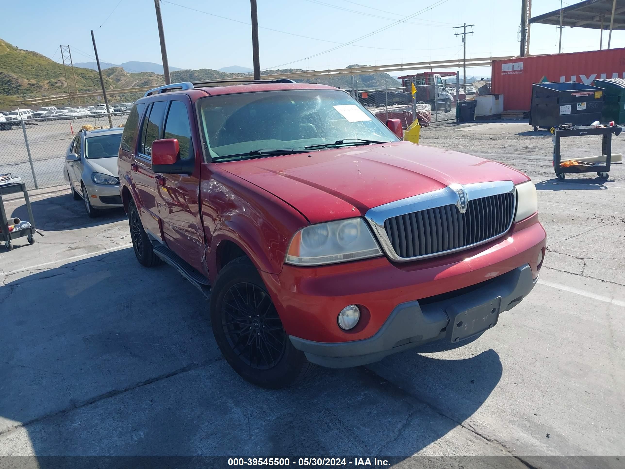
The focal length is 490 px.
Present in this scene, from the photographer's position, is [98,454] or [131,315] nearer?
[98,454]

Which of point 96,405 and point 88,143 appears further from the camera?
point 88,143

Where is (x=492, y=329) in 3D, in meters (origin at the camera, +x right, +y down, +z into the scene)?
(1.46, 0.77, 4.00)

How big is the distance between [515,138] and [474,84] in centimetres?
4427

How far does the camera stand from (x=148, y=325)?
4.56 meters

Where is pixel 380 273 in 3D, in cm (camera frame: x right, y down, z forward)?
(37, 21, 267)

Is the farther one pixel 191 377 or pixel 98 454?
pixel 191 377

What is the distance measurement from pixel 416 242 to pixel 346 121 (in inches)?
79.5

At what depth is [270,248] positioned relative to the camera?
2.81 metres

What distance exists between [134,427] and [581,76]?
25827 mm

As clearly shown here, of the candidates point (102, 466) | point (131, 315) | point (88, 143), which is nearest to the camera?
point (102, 466)

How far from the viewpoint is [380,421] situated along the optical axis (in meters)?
2.95

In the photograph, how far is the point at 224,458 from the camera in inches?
107

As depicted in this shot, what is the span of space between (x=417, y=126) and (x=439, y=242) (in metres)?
8.68

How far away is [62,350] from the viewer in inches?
165

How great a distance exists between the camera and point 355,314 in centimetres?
266

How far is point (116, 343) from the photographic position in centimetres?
424

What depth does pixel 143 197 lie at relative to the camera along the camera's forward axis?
17.8 ft

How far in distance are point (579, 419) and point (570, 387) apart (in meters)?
0.34

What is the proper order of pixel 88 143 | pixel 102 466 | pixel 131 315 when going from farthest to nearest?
pixel 88 143, pixel 131 315, pixel 102 466

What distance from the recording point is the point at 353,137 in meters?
4.32

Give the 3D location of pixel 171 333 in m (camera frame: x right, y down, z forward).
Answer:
(-1.25, 0.88, 4.34)

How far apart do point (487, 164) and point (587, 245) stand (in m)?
3.03
